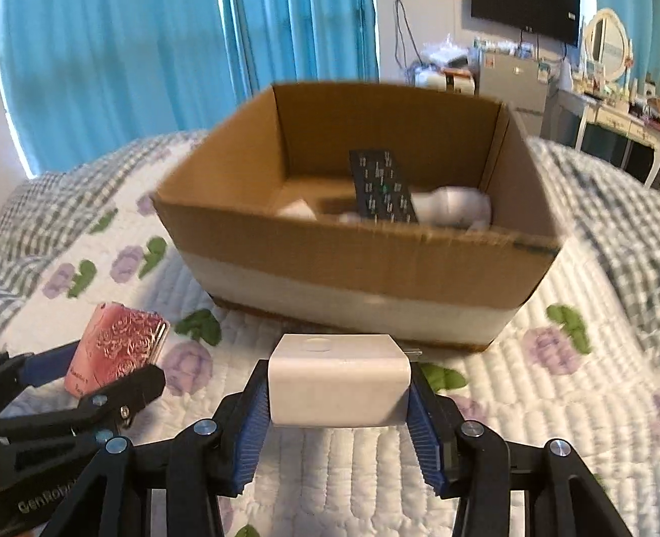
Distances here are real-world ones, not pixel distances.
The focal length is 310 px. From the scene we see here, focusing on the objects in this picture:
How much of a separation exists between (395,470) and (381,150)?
0.813 feet

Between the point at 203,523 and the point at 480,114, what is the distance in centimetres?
31.1

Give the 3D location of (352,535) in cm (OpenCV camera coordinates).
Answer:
(1.1, 14.9, 12.6)

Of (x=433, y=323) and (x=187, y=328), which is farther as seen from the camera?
(x=187, y=328)

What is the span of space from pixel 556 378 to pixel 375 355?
0.146 m

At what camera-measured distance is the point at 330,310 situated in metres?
0.183

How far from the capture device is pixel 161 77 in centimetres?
109.5

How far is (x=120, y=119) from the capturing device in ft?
3.133

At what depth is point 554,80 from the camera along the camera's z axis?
4.173 feet

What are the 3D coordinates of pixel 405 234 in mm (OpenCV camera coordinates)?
(31, -14, 123)

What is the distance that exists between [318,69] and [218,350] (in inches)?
80.78

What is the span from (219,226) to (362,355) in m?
0.096

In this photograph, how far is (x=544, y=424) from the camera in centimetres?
13.3

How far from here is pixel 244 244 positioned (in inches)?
6.15

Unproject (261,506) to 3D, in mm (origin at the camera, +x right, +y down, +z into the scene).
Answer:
(-42, 140, 143)

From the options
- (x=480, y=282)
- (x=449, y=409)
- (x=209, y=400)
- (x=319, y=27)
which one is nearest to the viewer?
(x=449, y=409)

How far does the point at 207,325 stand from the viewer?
8.95 inches

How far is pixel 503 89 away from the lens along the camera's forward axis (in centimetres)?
123.2

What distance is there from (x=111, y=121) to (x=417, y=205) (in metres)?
1.287

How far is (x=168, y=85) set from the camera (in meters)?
1.158

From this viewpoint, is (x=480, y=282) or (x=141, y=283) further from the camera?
(x=141, y=283)

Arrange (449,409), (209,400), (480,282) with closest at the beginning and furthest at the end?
(449,409), (480,282), (209,400)

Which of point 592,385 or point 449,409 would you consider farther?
point 592,385
